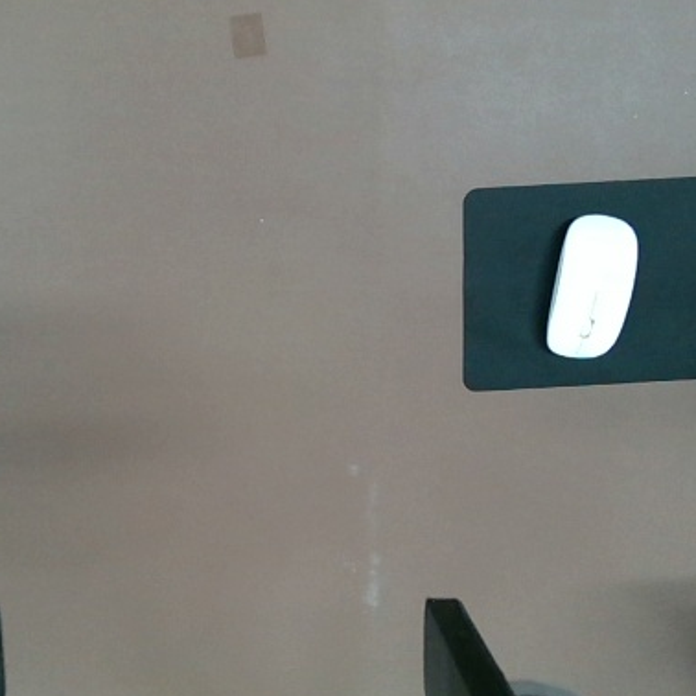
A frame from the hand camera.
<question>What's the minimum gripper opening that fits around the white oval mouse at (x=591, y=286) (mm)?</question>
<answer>59 mm</answer>
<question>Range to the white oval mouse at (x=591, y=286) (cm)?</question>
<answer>54.2 cm</answer>
